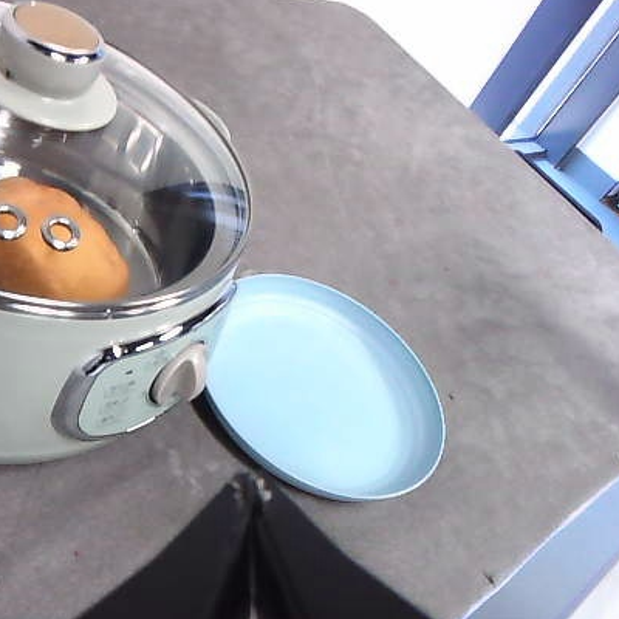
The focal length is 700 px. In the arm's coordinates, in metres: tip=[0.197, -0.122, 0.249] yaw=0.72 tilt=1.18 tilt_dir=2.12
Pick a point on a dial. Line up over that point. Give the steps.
Dial: pixel (180, 378)
Where the gripper would land: below the picture
Gap right in the picture ≈ 0.024 m
Gap up in the picture ≈ 0.169 m
Picture right, in the arm's axes = (cos(yaw), sin(yaw)) = (cos(0.72), sin(0.72)) = (0.752, 0.659)
Picture up, in the arm's axes = (-sin(yaw), cos(yaw)) = (-0.659, 0.752)
Move = gap right × picture right + gap up × picture up = 0.024 × (0.752, 0.659) + 0.169 × (-0.659, 0.752) = (-0.093, 0.143) m
New position = tip + move = (0.197, -0.122) + (-0.093, 0.143) = (0.104, 0.021) m
Length of the move = √((-0.093)² + 0.143²) = 0.171 m
Lined up before moving (within 0.02 m)? 0.171 ≥ 0.02, so no
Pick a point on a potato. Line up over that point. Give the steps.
Potato: pixel (42, 242)
Where the gripper would land: below the picture
Gap right in the picture ≈ -0.060 m
Gap up in the picture ≈ 0.217 m
Picture right, in the arm's axes = (cos(yaw), sin(yaw)) = (cos(0.72), sin(0.72)) = (0.752, 0.659)
Picture up, in the arm's axes = (-sin(yaw), cos(yaw)) = (-0.659, 0.752)
Move = gap right × picture right + gap up × picture up = -0.060 × (0.752, 0.659) + 0.217 × (-0.659, 0.752) = (-0.188, 0.124) m
New position = tip + move = (0.197, -0.122) + (-0.188, 0.124) = (0.009, 0.002) m
Length of the move = √((-0.188)² + 0.124²) = 0.225 m
Lined up before moving (within 0.02 m)? 0.225 ≥ 0.02, so no
